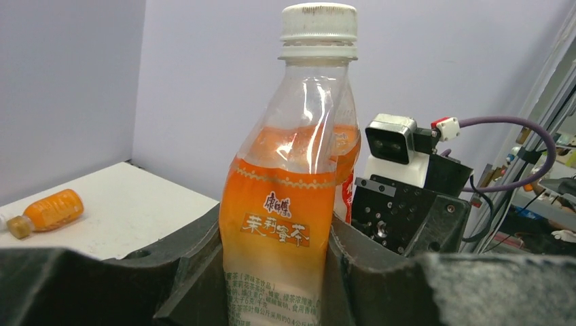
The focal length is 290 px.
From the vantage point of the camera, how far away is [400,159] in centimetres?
27.2

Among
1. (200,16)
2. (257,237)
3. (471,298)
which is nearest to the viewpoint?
(471,298)

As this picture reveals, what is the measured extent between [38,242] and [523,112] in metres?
1.094

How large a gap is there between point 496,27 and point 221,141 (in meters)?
0.741

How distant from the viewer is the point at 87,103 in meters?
0.742

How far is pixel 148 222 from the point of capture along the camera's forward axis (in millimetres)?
706

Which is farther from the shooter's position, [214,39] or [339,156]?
[214,39]

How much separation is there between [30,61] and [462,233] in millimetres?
789

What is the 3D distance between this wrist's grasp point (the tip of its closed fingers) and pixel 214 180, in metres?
0.796

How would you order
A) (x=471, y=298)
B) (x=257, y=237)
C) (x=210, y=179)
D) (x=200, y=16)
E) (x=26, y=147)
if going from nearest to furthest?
(x=471, y=298)
(x=257, y=237)
(x=26, y=147)
(x=200, y=16)
(x=210, y=179)

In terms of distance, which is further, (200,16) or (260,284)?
(200,16)

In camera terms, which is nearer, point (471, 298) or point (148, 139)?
point (471, 298)

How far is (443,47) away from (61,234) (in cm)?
94.7

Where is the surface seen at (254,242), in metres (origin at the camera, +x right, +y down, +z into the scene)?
(-0.011, 0.025, 0.099)

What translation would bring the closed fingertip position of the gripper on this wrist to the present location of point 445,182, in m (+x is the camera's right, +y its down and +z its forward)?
(0.173, 0.000, 0.158)

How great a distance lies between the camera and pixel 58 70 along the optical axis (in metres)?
0.645

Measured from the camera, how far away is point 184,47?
0.816 m

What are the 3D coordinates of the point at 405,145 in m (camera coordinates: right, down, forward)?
(0.105, -0.018, 0.257)

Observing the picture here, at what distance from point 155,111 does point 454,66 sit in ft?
2.734

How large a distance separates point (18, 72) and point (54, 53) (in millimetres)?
82

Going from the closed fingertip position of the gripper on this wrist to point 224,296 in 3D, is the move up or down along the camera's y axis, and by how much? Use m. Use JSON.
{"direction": "down", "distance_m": 0.030}

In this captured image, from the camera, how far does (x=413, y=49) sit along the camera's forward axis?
0.714 m

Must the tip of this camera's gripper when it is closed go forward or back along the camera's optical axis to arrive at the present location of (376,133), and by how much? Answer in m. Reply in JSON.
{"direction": "forward", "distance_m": 0.120}

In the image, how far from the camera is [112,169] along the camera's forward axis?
2.859 ft

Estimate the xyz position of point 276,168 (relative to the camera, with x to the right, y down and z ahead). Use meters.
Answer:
(-0.003, 0.001, 0.097)

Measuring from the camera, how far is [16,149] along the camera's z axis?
618 mm

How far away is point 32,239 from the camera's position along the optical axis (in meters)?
0.569
